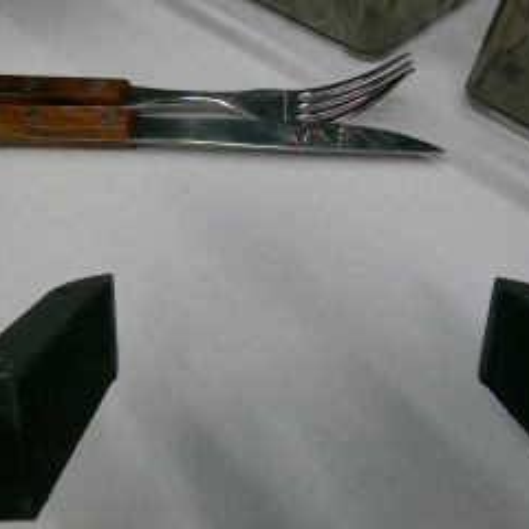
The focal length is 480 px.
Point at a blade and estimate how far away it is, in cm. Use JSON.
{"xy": [320, 137], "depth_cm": 16.7}
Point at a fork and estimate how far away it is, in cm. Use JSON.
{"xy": [333, 102], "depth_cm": 17.8}
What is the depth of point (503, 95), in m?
0.17
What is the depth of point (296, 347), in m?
0.13
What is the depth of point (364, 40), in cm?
19.3
